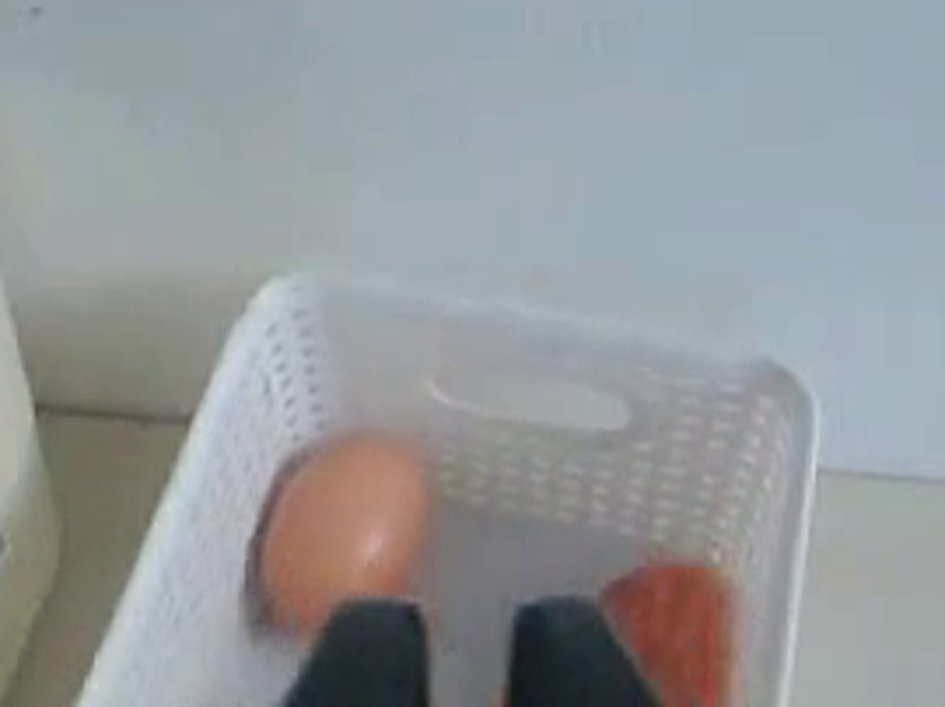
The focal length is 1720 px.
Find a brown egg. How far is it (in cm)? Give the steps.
Position in the image: (351, 516)
Endpoints: (264, 535), (428, 535)
Size in pixels = 428 - 264 = 164 px
Actual size: about 4.5 cm
Distance from the camera = focal length * actual size / size in pixels = 1720 * 4.5 / 164 = 47.2 cm
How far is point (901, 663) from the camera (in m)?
0.464
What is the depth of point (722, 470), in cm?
45.0
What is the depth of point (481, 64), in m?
0.396
